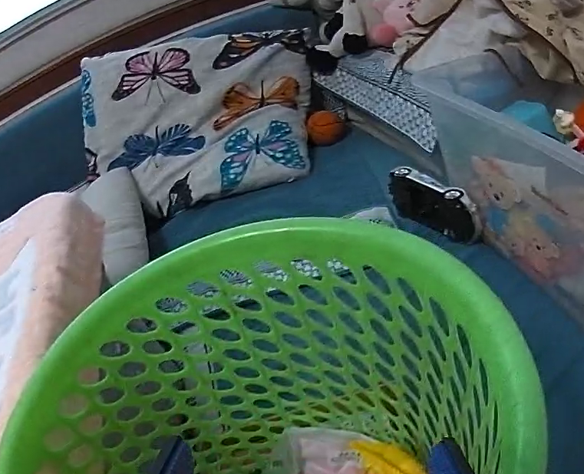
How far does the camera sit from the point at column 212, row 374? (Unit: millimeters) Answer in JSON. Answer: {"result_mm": 328}
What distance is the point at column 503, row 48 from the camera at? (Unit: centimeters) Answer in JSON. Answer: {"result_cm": 67.4}
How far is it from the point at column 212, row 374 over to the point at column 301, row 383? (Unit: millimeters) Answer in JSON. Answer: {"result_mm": 68}
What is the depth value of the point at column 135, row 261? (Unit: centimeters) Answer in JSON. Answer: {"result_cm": 83.3}
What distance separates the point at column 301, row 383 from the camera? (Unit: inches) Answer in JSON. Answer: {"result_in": 13.6}
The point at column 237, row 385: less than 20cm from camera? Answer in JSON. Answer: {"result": false}
